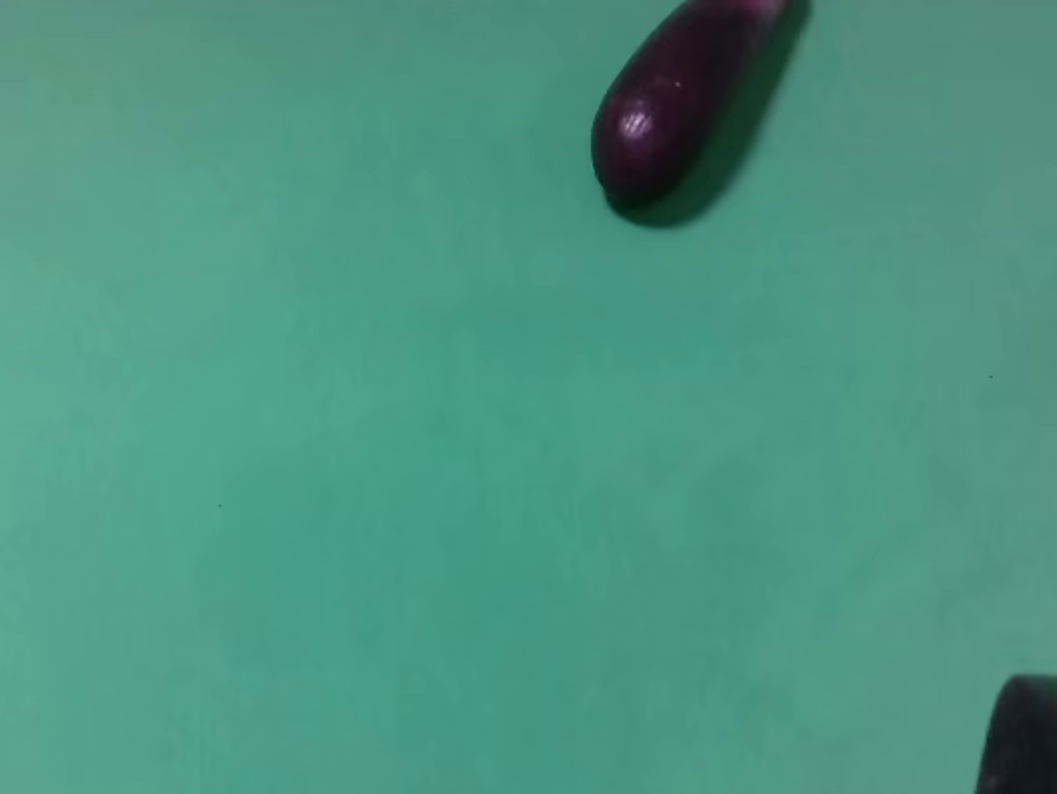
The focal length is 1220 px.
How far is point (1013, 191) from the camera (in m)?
0.431
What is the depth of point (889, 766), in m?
0.344
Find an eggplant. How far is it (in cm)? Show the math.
Location: (676, 101)
Endpoints: (630, 60), (720, 113)
Size in pixels = √((720 - 630)² + (113 - 60)²) = 104 px
True size ≈ 3.5 cm
Depth = focal length × true size / size in pixels = 1220 × 3.5 / 104 = 41.1 cm
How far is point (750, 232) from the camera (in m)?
0.423
